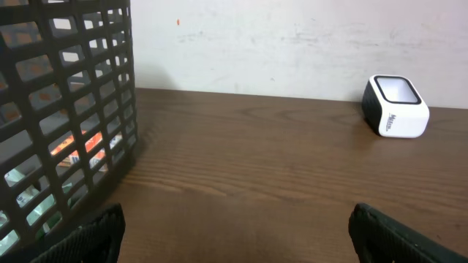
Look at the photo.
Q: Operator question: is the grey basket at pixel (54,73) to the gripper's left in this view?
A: yep
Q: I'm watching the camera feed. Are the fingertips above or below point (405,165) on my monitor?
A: below
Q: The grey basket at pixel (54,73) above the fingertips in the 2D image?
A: yep
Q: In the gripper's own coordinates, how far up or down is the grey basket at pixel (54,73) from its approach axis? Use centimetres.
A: 3.0 centimetres up
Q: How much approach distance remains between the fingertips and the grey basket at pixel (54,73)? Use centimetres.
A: 12.5 centimetres
